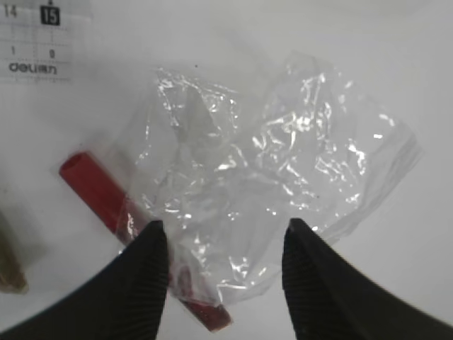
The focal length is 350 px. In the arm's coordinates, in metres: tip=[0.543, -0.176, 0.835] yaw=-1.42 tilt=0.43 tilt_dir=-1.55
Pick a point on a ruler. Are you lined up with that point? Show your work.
Ruler: pixel (35, 26)
Going straight down, the gripper lands at: (178, 167)
Error right in the image ≈ -0.044 m
Error up in the image ≈ 0.064 m
Image right, in the arm's axes = (cos(yaw), sin(yaw)) = (cos(-1.42), sin(-1.42)) = (0.150, -0.989)
Image up, in the arm's axes = (-sin(yaw), cos(yaw)) = (0.989, 0.150)
Move = error right × image right + error up × image up = -0.044 × (0.150, -0.989) + 0.064 × (0.989, 0.150) = (0.057, 0.053) m
New position = tip + move = (0.543, -0.176) + (0.057, 0.053) = (0.600, -0.123) m
Distance to move = √(0.057² + 0.053²) = 0.078 m
Lined up (within 0.02 m)? 0.078 ≥ 0.02, so no
